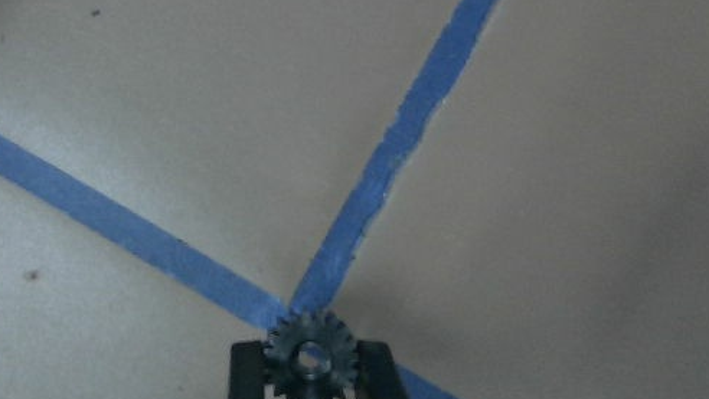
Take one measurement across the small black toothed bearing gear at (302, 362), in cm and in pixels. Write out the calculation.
Actual span ~ 2.0 cm
Edges: (267, 367), (356, 355)
Apparent span = sqrt((356 - 267)**2 + (367 - 355)**2) = 90 px
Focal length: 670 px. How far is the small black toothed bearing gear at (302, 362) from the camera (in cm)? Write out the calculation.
Distance from the camera = focal length * actual span / apparent span = 670 * 2.0 / 90 = 14.9 cm
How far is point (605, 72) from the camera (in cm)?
18.3
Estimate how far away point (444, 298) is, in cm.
18.2
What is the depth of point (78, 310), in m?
0.19
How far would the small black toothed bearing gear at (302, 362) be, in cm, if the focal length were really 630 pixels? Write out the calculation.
Distance from the camera = focal length * actual span / apparent span = 630 * 2.0 / 90 = 14.0 cm
